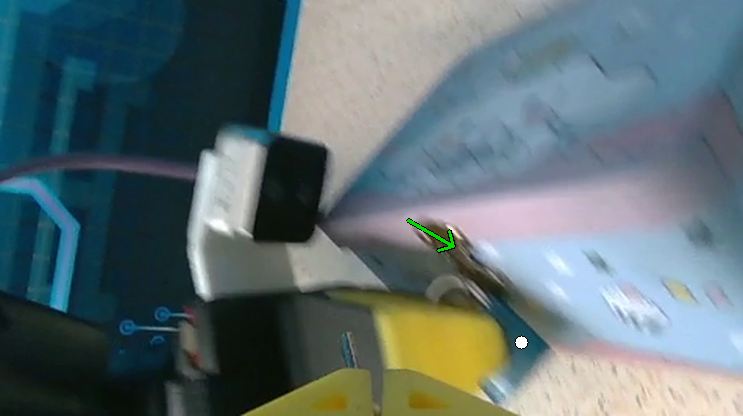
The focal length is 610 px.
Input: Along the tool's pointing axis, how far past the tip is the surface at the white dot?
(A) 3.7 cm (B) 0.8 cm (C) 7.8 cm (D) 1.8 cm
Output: C
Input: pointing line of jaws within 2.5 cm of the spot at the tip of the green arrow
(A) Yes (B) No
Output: B
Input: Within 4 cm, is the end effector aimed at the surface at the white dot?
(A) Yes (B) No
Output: B
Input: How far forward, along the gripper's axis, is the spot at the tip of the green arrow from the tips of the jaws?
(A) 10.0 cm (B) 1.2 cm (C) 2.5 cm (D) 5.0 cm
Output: A
